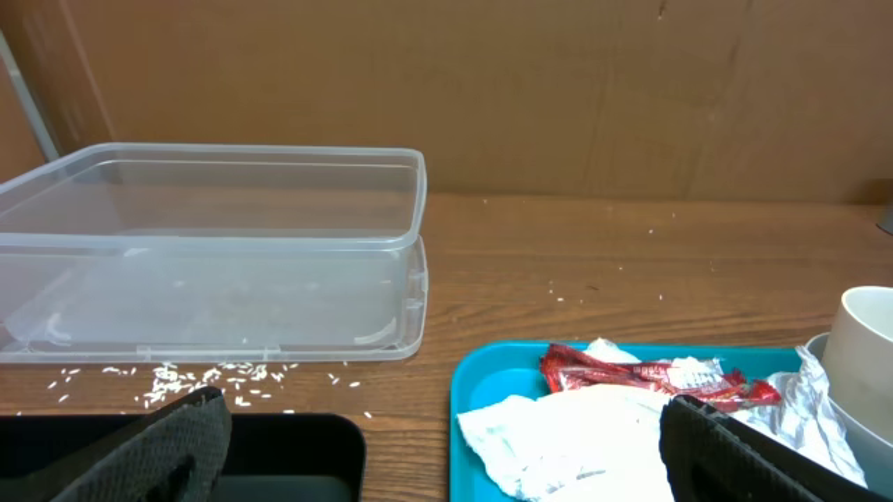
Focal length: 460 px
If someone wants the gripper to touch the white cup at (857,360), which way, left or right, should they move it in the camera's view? right
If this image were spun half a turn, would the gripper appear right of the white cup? yes
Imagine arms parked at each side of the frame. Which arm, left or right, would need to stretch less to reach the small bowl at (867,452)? right
